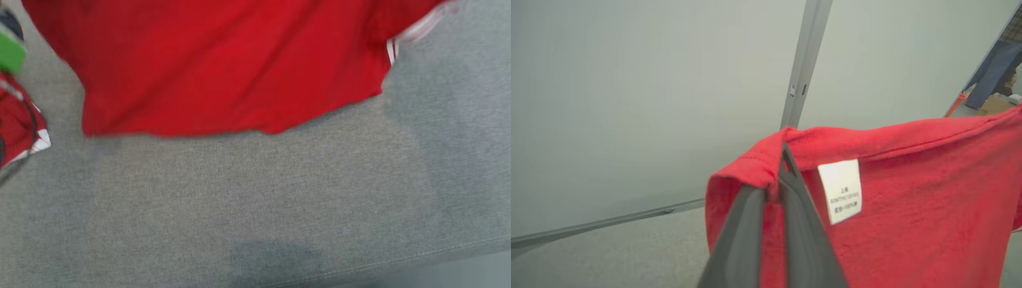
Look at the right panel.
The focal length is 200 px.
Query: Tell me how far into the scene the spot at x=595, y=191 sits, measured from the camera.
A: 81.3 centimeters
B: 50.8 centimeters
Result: B
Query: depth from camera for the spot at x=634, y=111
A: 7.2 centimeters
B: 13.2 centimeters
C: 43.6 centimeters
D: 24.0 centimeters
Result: C
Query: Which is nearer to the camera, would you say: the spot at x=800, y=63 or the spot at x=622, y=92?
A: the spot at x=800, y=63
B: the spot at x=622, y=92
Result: B
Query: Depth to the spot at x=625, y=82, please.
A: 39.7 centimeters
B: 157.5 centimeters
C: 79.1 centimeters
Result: A
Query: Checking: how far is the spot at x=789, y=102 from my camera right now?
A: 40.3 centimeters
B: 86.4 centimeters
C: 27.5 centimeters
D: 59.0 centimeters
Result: D
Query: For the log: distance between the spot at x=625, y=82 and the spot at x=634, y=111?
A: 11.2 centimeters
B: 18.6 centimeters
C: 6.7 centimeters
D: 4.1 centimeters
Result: C
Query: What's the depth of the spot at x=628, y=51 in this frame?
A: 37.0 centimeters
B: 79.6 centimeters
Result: A
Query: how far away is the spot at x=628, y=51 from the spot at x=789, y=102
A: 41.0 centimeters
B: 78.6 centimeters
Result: A
